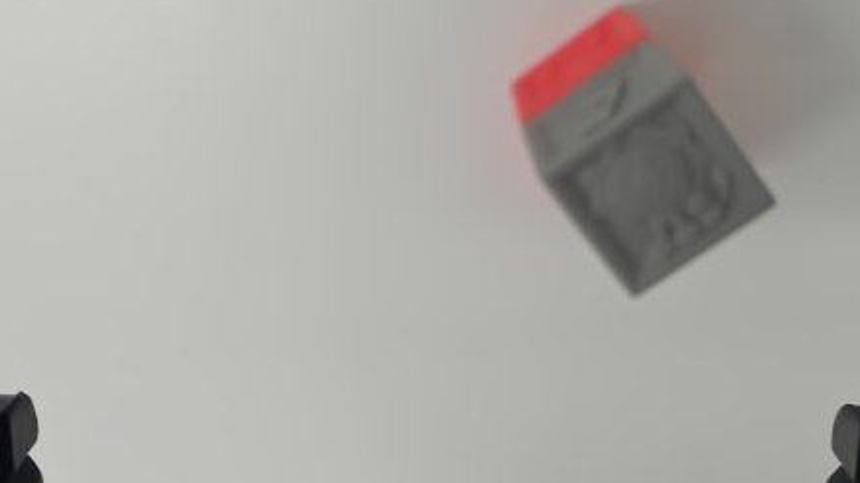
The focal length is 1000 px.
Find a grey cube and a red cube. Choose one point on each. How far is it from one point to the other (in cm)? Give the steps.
Grey cube: at (653, 170), depth: about 31.1 cm
Red cube: at (578, 68), depth: about 36.6 cm
Offset in the image plane: about 4.1 cm
Depth offset = 36.6 - 31.1 = 5.5 cm
Total distance = sqrt(offset in the image plane^2 + depth offset^2) = sqrt(4.1^2 + 5.5^2) = 6.9 cm
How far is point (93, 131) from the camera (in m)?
0.409
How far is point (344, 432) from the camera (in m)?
0.457
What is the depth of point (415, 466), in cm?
46.3
